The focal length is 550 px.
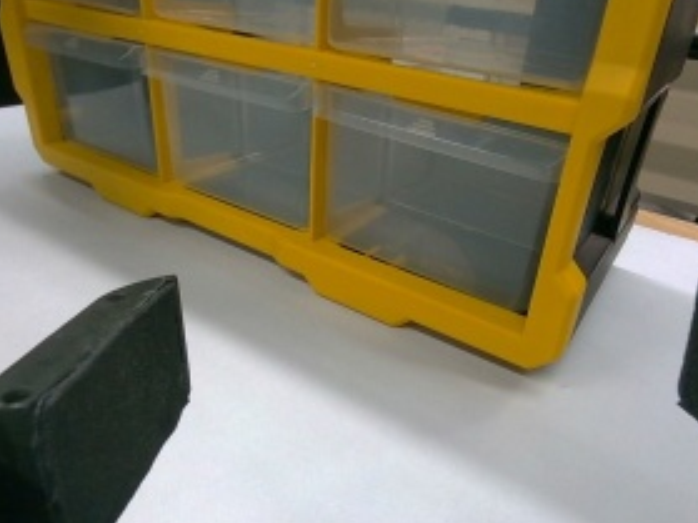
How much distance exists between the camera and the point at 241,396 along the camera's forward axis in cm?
21.9

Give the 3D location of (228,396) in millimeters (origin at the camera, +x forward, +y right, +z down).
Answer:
(219, -47, 54)

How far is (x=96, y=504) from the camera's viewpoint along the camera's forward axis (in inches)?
2.67

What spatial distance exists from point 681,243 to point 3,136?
0.556 metres

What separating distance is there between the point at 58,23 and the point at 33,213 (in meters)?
0.120

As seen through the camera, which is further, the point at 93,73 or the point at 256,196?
the point at 93,73

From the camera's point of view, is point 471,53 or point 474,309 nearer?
point 471,53

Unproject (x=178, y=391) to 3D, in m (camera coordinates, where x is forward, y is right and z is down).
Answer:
(0.090, -0.027, 0.021)

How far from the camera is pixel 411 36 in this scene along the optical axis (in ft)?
0.718

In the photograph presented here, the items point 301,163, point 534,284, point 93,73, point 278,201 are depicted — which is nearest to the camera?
point 534,284

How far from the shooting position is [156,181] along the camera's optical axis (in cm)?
35.1

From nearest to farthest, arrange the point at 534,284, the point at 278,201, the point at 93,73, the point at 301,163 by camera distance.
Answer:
the point at 534,284, the point at 301,163, the point at 278,201, the point at 93,73

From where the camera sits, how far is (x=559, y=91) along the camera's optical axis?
0.190 metres

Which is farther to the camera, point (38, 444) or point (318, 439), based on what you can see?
point (318, 439)

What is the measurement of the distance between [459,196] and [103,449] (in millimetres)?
190

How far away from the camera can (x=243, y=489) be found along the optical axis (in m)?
0.181

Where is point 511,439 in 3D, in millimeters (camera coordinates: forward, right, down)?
(202, 62, 67)

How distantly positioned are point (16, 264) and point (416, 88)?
234 millimetres

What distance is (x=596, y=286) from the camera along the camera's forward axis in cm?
26.3

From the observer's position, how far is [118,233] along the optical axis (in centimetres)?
33.7

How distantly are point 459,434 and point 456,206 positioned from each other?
96mm

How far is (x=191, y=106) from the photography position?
31.5 centimetres

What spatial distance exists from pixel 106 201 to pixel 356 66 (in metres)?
0.228
